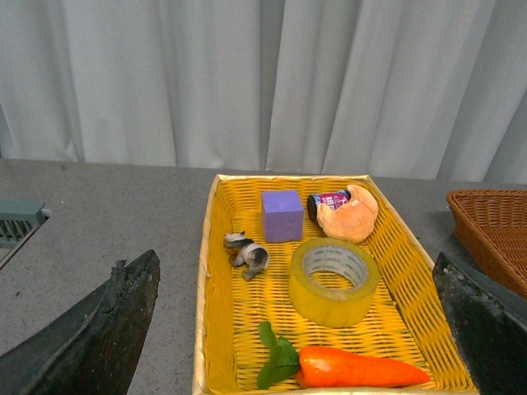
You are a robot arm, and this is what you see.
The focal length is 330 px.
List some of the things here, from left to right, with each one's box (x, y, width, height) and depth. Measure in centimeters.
- gray metal device: [0, 199, 46, 50]; 56.2 cm
- yellow bin: [193, 174, 285, 221]; 40.4 cm
- purple cube: [261, 190, 43, 53]; 48.3 cm
- yellow tape roll: [289, 238, 91, 90]; 37.6 cm
- orange carrot: [296, 346, 134, 42]; 31.1 cm
- orange crumpled object: [317, 184, 61, 59]; 49.6 cm
- brown wicker basket: [447, 189, 80, 110]; 57.6 cm

